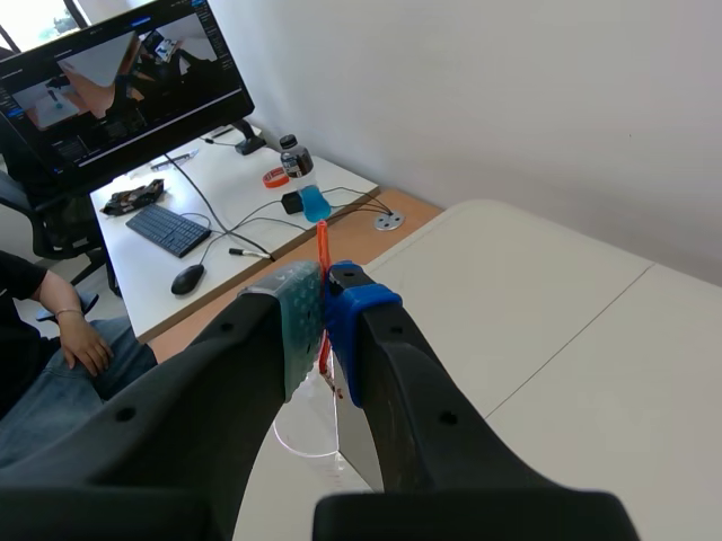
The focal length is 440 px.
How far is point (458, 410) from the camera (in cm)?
6.9
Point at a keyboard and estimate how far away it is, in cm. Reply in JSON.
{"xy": [176, 233], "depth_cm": 128.8}
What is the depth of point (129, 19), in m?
1.17
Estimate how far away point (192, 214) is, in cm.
137.9
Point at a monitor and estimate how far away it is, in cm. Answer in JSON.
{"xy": [121, 90], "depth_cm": 123.0}
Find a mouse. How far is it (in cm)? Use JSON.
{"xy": [186, 281], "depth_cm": 107.6}
